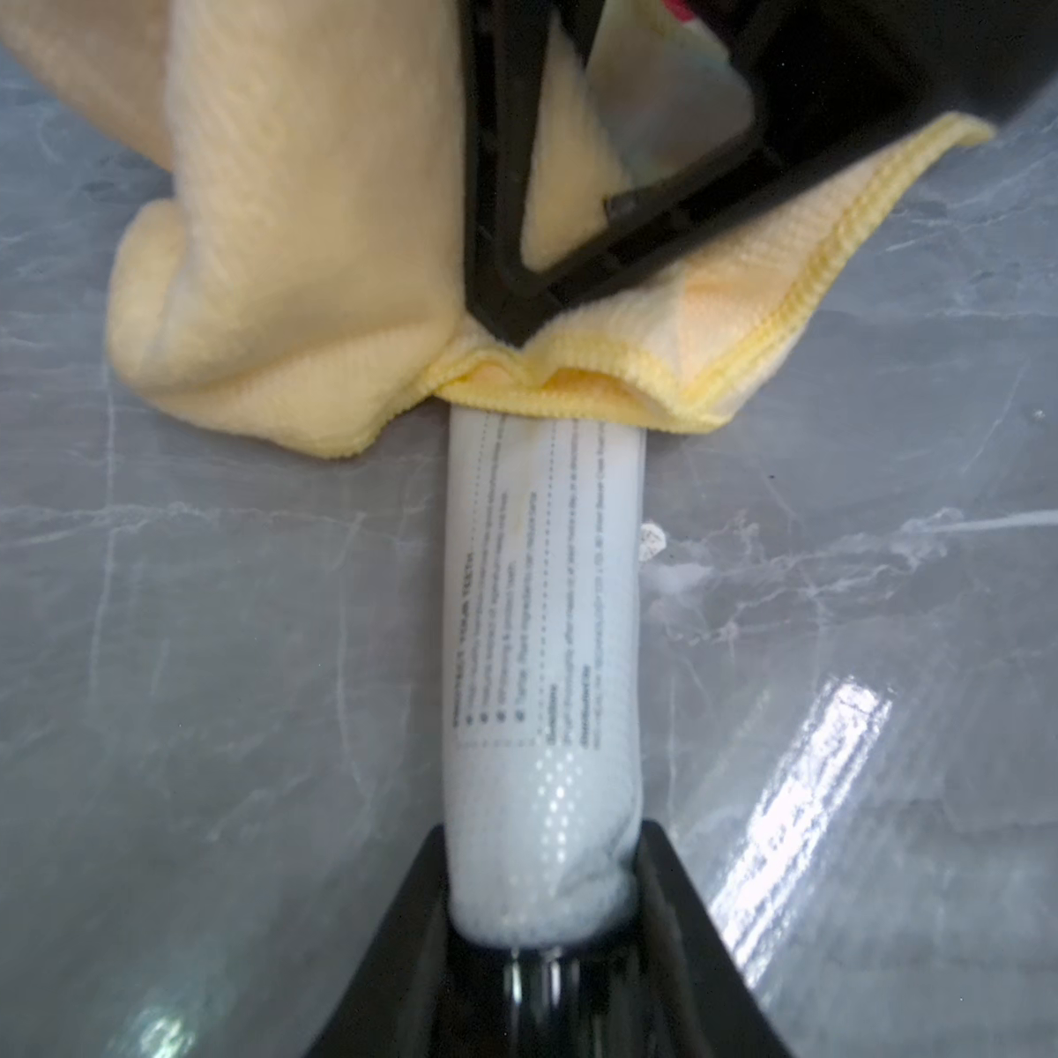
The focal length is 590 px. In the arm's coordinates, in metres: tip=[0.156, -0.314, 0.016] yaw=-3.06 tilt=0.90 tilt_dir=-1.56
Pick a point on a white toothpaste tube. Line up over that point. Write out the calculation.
White toothpaste tube: at (544, 622)
Spot straight below the gripper: (548, 854)
Offset right in the image ≈ -0.002 m
Offset up in the image ≈ 0.030 m
Image right, in the arm's axes = (cos(yaw), sin(yaw)) = (cos(-3.06), sin(-3.06)) = (-0.997, -0.082)
Image up, in the arm's axes = (-sin(yaw), cos(yaw)) = (0.082, -0.997)
Move = offset right × image right + offset up × image up = -0.002 × (-0.997, -0.082) + 0.030 × (0.082, -0.997) = (0.004, -0.030) m
Target = tip + move = (0.156, -0.314) + (0.004, -0.030) = (0.160, -0.344) m
Distance to move = √(0.004² + (-0.030)²) = 0.030 m
Already lined up (within 0.02 m)? 0.030 ≥ 0.02, so no
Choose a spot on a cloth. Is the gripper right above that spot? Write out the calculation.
Cloth: at (286, 230)
Spot straight below the gripper: (548, 854)
Offset right in the image ≈ -0.039 m
Offset up in the image ≈ 0.073 m
Image right, in the arm's axes = (cos(yaw), sin(yaw)) = (cos(-3.06), sin(-3.06)) = (-0.997, -0.082)
Image up, in the arm's axes = (-sin(yaw), cos(yaw)) = (0.082, -0.997)
Move = offset right × image right + offset up × image up = -0.039 × (-0.997, -0.082) + 0.073 × (0.082, -0.997) = (0.045, -0.070) m
Target = tip + move = (0.156, -0.314) + (0.045, -0.070) = (0.201, -0.384) m
Distance to move = √(0.045² + (-0.070)²) = 0.083 m
Lined up (within 0.02 m)? 0.083 ≥ 0.02, so no
